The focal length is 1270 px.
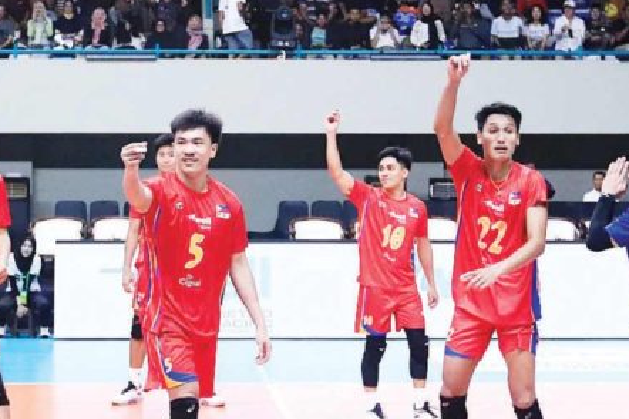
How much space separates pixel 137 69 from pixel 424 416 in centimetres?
1188

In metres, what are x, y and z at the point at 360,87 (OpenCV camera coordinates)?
(0.76, -2.01, 21.08)

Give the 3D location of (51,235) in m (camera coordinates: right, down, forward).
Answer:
(-3.83, 0.38, 18.48)

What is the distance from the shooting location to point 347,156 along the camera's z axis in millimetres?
22817

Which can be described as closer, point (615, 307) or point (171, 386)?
point (171, 386)

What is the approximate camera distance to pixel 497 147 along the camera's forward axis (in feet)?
23.2

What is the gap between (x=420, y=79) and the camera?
21060mm

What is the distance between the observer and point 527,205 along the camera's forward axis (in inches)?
282

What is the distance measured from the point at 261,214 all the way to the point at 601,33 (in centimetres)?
678

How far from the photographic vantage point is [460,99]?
21.2 meters

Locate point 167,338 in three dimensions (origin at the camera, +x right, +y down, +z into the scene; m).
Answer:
(-0.76, 0.67, 6.58)

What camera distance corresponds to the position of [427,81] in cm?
2105

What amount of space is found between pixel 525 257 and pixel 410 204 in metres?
3.54

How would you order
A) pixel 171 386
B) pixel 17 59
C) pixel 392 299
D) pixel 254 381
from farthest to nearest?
pixel 17 59 → pixel 254 381 → pixel 392 299 → pixel 171 386

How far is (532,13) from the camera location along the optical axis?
21982mm

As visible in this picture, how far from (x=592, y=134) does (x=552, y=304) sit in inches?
238

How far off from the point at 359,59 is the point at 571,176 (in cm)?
491

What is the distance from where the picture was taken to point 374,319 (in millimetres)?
10193

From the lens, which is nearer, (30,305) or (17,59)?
(30,305)

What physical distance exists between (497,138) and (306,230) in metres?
11.7

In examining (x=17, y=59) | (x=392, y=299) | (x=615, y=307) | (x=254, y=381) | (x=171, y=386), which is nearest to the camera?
(x=171, y=386)

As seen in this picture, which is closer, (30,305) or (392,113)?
(30,305)

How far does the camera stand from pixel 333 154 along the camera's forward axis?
933 cm
